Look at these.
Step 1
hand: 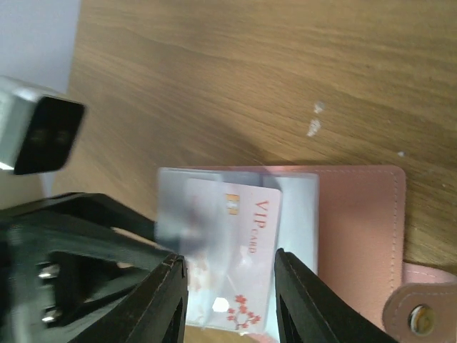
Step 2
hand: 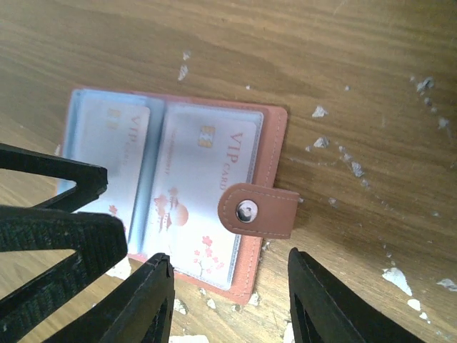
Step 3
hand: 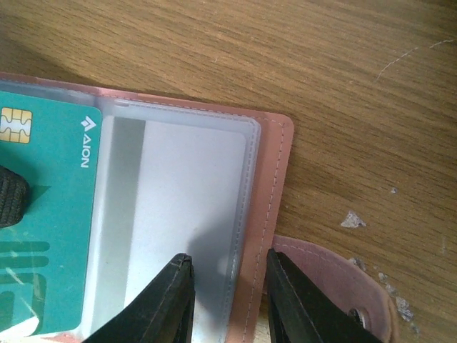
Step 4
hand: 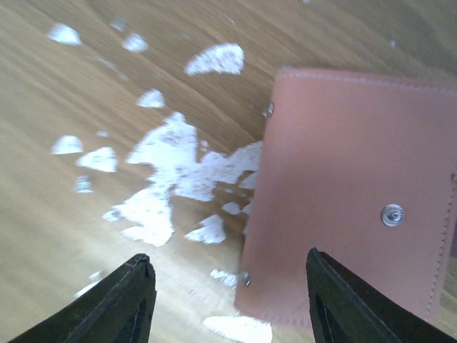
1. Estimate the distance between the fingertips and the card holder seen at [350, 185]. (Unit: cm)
5.6 cm.
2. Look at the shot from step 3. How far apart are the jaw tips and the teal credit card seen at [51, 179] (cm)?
6.9 cm.
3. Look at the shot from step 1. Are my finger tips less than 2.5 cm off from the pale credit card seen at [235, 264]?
No.
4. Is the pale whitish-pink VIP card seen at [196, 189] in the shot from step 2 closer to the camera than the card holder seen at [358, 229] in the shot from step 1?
No.
